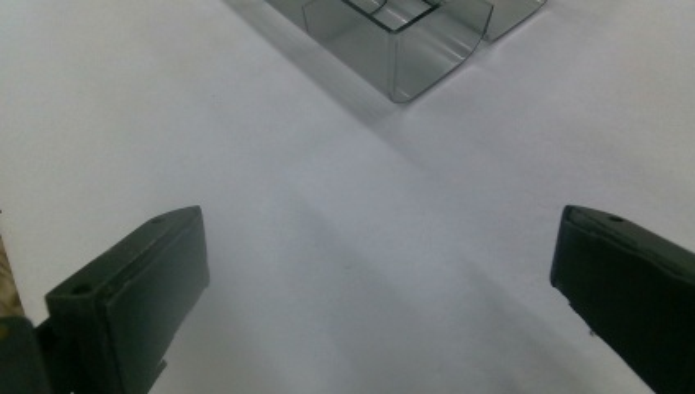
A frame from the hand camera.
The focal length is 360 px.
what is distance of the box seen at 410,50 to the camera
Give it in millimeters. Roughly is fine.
138 mm
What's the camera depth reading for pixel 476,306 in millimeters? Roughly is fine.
122 mm
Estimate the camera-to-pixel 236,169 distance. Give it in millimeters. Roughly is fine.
156 mm
